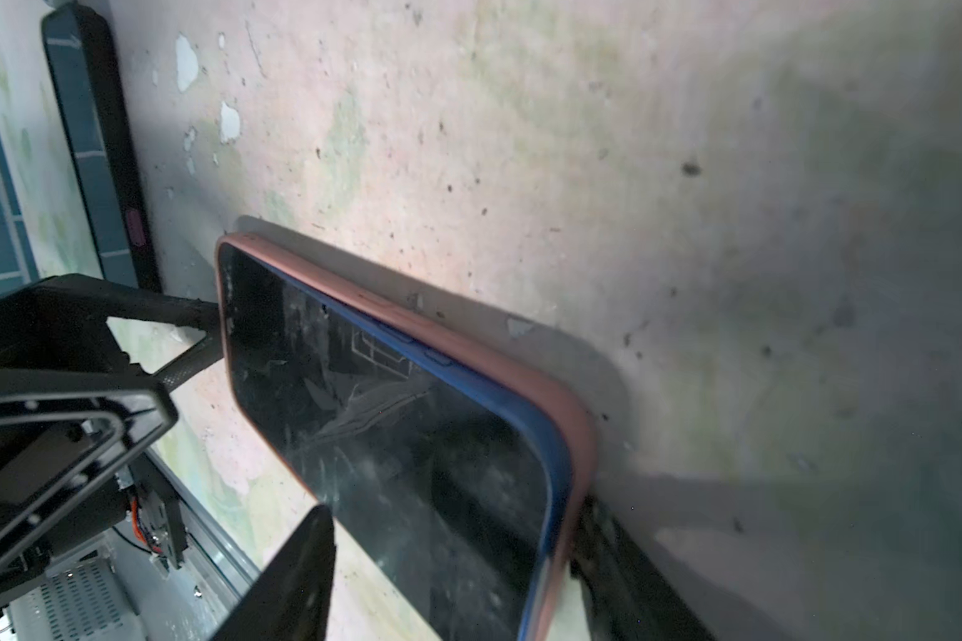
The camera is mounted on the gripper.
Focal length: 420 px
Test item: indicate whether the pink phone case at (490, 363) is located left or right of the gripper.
Right
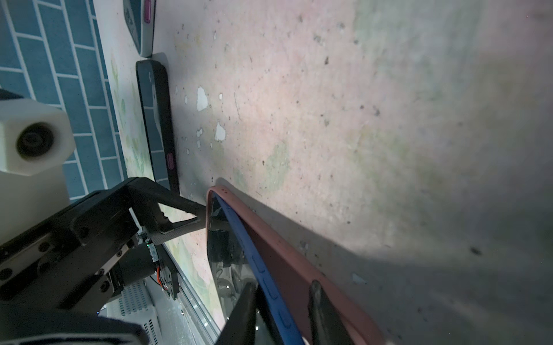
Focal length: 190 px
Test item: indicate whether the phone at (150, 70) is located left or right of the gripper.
Left
